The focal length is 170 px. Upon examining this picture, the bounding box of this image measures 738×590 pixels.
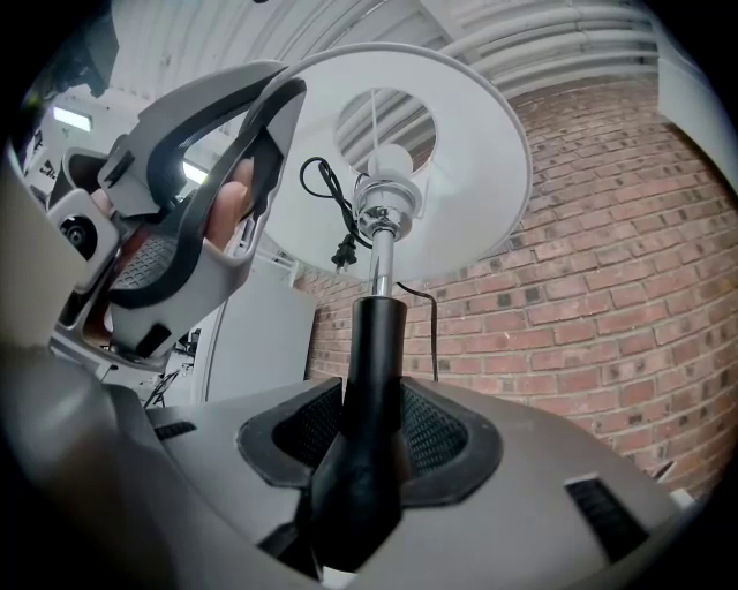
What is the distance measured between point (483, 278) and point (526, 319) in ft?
0.595

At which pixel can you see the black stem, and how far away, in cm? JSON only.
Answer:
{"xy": [375, 346], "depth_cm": 10.0}

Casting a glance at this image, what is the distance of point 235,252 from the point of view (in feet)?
4.049

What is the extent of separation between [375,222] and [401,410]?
12.7cm

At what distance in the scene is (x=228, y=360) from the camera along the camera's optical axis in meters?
0.651

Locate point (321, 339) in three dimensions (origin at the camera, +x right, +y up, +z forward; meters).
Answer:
(-0.305, -0.287, 1.038)

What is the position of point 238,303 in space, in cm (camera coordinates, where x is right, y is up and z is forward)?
(-65.0, -5.2, 73.7)

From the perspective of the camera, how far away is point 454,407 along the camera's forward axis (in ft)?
0.213

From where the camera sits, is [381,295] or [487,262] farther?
[487,262]

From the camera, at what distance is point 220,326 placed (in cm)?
65.7

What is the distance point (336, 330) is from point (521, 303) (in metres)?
0.855

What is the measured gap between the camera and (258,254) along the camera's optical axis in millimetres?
1390

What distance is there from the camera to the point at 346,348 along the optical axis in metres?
0.849

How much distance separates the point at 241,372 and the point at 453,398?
951 mm

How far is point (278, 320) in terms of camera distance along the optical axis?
881 mm

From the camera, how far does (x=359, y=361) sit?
0.100 m

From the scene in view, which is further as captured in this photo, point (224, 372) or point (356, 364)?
point (224, 372)

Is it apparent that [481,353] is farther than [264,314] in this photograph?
No
